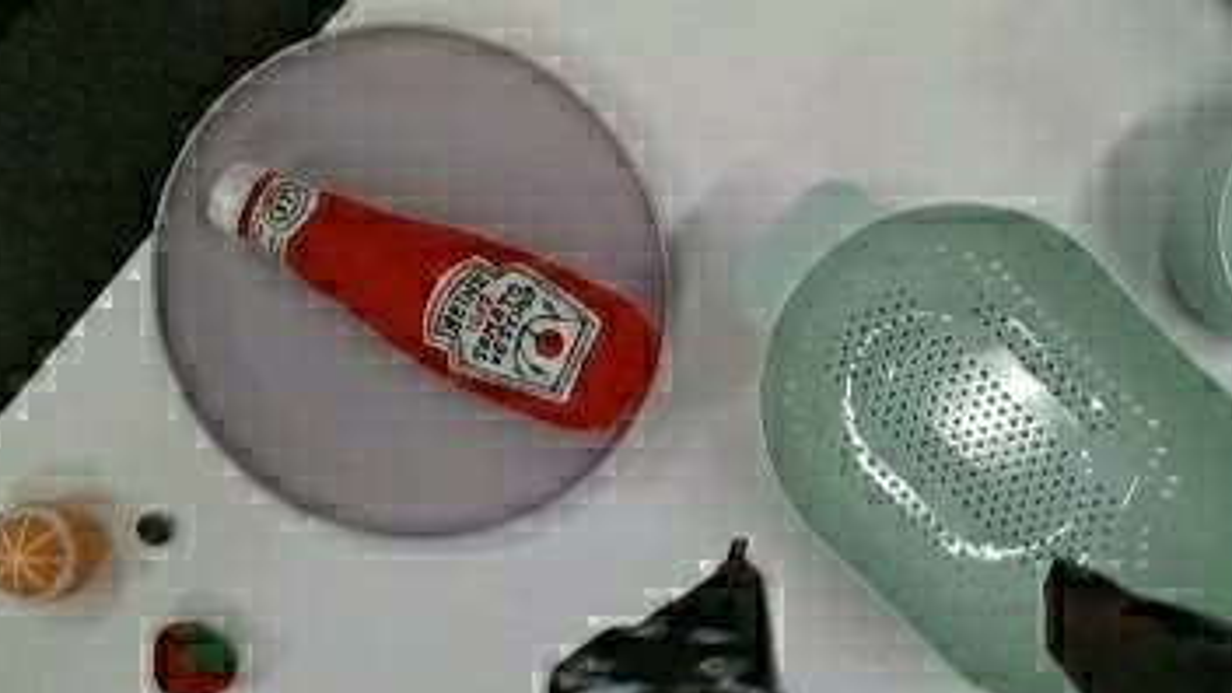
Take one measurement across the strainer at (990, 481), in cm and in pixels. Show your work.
True size ≈ 17.2 cm
Opposite edges: (880, 592), (1150, 322)
Apparent size = sqrt((1150 - 880)^2 + (592 - 322)^2) = 382 px
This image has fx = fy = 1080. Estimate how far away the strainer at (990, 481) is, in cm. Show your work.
Depth = focal length * true size / apparent size = 1080 * 17.2 / 382 = 48.6 cm
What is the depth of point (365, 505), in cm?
54.1
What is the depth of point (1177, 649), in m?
0.141
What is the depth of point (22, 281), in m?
1.344
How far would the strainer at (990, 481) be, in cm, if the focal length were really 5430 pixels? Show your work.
Depth = focal length * true size / apparent size = 5430 * 17.2 / 382 = 244.5 cm
